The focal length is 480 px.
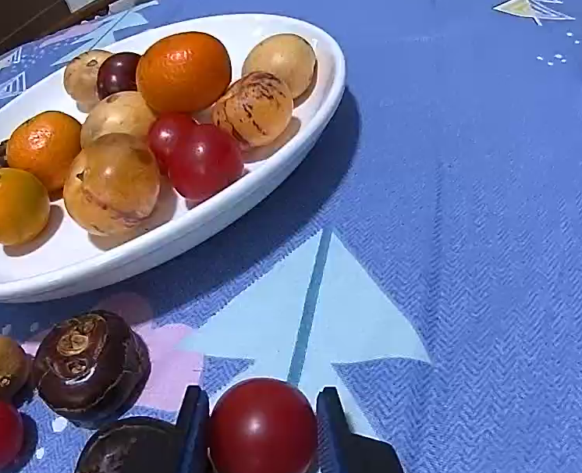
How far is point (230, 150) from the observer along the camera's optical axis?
0.19 metres

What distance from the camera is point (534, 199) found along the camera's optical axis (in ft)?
0.60

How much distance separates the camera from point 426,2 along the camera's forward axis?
13.90 inches

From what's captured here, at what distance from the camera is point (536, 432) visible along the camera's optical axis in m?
0.12

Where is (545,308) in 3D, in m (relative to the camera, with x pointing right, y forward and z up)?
(0.087, 0.147, -0.023)

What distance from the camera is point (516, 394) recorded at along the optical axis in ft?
0.42

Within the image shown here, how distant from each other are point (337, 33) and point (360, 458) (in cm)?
31.4

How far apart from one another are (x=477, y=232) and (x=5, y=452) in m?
0.19

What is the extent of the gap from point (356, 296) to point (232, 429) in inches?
2.83

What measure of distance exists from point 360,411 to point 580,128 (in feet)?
0.61

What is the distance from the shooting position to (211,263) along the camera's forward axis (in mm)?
191

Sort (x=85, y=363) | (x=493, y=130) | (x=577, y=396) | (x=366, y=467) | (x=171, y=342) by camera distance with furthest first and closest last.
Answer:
(x=493, y=130)
(x=171, y=342)
(x=85, y=363)
(x=577, y=396)
(x=366, y=467)

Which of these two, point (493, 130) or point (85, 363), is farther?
point (493, 130)

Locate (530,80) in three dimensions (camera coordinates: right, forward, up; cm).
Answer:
(14.2, 25.1, 9.5)

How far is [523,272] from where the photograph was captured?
0.16 m

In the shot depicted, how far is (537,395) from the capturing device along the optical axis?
126 mm

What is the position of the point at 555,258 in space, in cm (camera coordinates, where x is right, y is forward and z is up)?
(9.9, 16.1, -0.6)

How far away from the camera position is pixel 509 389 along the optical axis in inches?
5.11

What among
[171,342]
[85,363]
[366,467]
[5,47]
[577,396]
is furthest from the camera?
[5,47]

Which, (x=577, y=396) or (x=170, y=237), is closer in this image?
(x=577, y=396)

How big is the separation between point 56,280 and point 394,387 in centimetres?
11.5

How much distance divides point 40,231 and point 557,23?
37.5 centimetres

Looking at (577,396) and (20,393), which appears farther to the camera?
(20,393)
